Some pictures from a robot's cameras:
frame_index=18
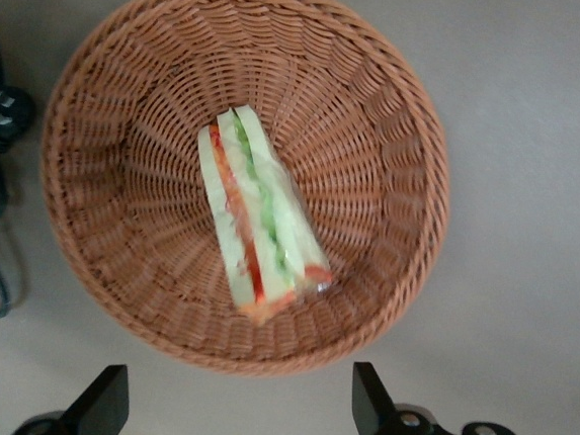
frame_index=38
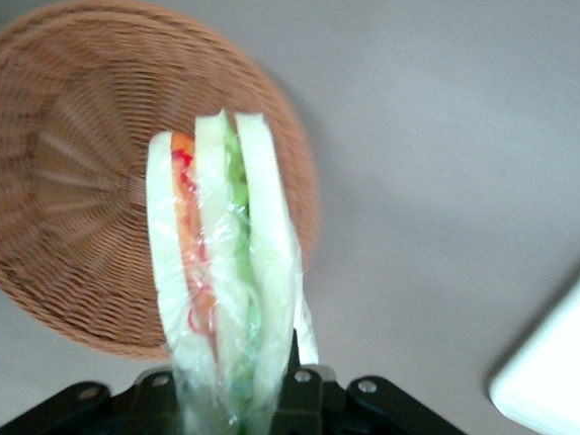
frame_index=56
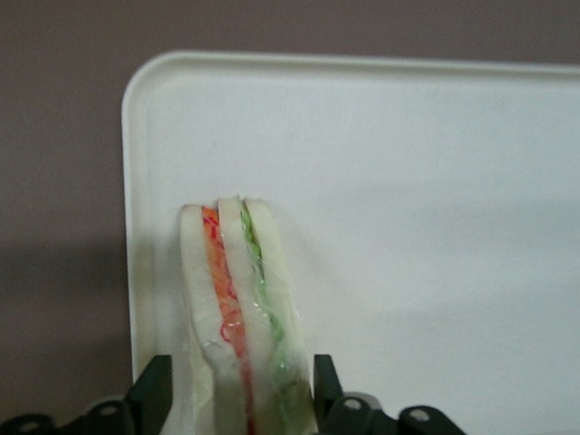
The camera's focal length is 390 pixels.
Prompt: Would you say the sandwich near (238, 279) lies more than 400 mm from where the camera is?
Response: No

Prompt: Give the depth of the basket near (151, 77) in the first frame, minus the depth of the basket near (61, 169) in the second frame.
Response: -47 mm

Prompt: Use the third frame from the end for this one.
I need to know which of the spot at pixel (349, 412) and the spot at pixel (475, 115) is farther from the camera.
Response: The spot at pixel (349, 412)

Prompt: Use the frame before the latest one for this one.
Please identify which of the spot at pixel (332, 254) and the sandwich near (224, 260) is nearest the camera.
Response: The sandwich near (224, 260)

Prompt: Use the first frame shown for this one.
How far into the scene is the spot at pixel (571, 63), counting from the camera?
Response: ~275 mm

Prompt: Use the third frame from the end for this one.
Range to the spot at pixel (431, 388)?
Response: ~366 mm

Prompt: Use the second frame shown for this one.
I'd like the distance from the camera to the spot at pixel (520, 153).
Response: ~320 mm

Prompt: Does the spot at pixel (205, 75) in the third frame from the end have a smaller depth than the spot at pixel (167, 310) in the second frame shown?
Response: No

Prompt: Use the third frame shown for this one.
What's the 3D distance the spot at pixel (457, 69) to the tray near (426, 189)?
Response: ~81 mm

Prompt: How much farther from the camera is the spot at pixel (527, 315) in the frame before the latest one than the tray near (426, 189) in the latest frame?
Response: 119 mm

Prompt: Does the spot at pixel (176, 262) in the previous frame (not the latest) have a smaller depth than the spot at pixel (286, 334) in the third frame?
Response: Yes

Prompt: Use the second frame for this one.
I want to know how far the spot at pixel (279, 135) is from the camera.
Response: ~294 mm

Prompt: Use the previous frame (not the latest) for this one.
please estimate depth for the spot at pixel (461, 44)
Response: ~297 mm

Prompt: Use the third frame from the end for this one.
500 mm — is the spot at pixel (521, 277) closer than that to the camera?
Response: Yes

